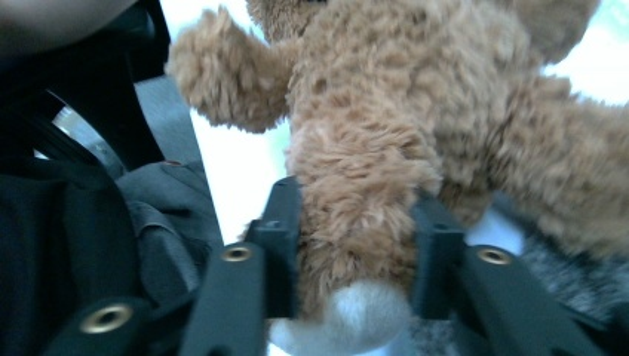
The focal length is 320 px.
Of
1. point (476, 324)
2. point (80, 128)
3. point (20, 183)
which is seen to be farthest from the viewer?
point (80, 128)

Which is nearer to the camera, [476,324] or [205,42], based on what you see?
[476,324]

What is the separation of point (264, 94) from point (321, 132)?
2.54 inches

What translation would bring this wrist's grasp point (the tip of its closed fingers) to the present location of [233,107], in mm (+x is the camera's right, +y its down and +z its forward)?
(-44, -40, 29)

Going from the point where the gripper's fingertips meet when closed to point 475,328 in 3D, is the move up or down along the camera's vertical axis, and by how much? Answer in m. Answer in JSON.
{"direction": "down", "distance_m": 0.020}

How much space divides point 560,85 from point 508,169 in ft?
0.111

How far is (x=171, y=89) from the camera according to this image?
1607 mm

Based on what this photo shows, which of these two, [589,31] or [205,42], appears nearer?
[205,42]

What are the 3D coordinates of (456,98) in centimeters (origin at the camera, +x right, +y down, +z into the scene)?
(4.5, -2.6, 10.2)

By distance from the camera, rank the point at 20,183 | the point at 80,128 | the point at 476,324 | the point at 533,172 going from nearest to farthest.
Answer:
the point at 476,324, the point at 533,172, the point at 20,183, the point at 80,128

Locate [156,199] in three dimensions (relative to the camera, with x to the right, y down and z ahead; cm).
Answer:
(-18.1, 2.4, 36.9)

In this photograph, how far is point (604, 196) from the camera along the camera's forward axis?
129 millimetres

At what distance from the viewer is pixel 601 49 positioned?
254 millimetres

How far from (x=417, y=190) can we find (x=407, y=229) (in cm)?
1.4

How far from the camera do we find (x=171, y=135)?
4.617 ft

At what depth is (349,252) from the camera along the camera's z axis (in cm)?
7.8

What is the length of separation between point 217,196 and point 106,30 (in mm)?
302

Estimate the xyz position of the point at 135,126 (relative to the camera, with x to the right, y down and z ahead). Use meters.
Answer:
(-0.281, -0.083, 0.507)

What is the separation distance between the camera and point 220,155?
0.911 ft

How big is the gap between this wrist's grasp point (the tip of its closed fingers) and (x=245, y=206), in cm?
14.3

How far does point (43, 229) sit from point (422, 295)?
28.0 centimetres

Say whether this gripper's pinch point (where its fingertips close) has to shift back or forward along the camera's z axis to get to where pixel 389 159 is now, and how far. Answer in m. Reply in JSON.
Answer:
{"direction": "back", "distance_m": 0.025}

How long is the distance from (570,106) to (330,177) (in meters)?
0.092

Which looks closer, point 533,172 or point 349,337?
point 349,337

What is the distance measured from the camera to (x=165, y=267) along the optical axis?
29.4cm

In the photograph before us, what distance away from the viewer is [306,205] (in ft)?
0.282

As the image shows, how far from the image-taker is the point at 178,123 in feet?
4.732
